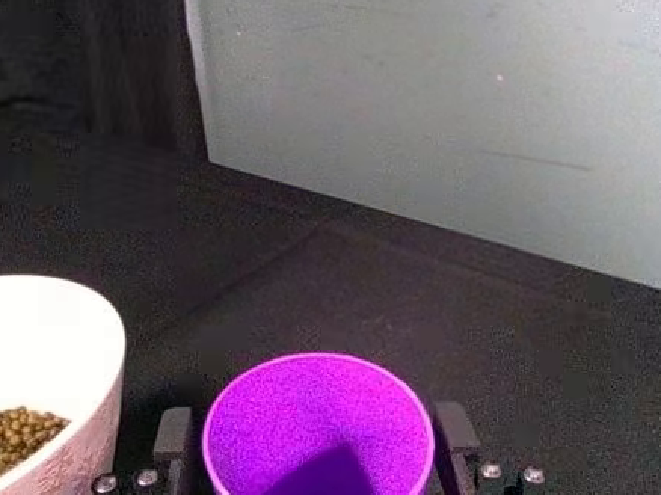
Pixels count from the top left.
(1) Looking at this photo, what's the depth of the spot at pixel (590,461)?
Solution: 0.269 metres
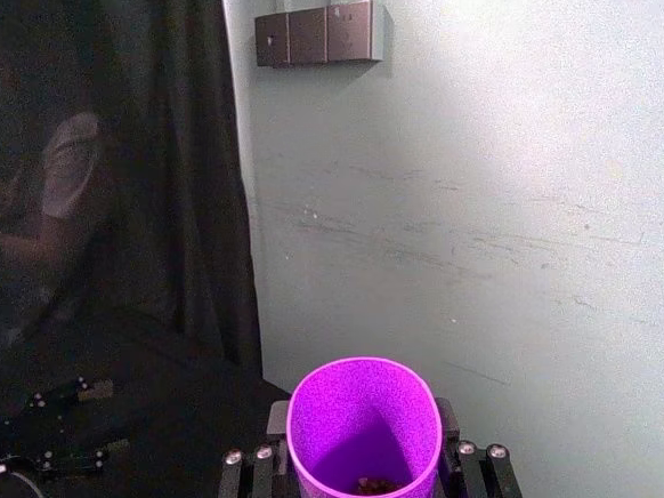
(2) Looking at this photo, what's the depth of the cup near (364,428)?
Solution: 0.166 metres
